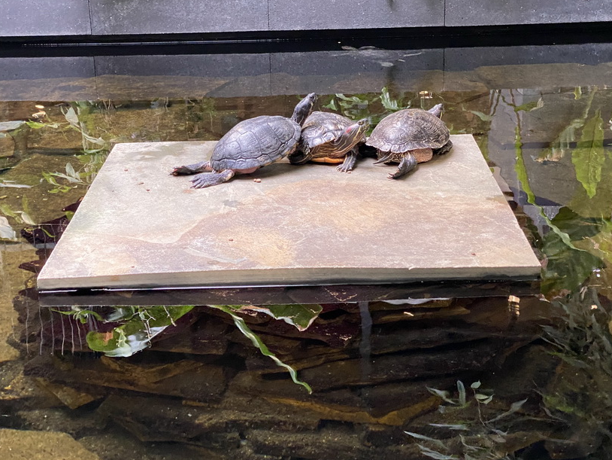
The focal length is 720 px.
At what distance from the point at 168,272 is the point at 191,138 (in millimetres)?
1951

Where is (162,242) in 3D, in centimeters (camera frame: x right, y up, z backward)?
(-62, -5, -313)

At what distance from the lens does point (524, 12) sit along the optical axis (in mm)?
7097

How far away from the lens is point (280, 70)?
6.38 m

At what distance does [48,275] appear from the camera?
293cm

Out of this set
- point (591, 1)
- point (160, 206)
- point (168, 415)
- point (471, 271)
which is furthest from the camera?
point (591, 1)

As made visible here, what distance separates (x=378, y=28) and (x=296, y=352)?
5.26m

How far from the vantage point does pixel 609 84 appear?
18.3 ft

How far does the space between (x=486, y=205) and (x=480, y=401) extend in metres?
1.31

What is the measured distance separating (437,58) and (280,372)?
4.89 meters

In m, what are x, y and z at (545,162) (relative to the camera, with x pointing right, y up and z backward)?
(1.37, 0.39, -4.09)

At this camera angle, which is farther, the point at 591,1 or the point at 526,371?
the point at 591,1

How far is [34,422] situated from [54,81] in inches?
177

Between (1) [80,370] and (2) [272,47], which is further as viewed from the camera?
(2) [272,47]

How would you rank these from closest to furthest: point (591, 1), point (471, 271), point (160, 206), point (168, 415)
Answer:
point (168, 415) < point (471, 271) < point (160, 206) < point (591, 1)

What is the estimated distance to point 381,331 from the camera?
2.68 metres

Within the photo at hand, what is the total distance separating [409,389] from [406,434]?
0.22m

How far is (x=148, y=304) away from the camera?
2879 millimetres

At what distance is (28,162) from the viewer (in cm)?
431

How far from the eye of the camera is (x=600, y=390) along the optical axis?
2331 millimetres

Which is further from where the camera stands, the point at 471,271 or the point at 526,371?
the point at 471,271

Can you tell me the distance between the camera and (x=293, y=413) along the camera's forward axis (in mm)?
2288

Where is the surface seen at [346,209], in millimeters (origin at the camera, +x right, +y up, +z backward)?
(192, 95, -3358)
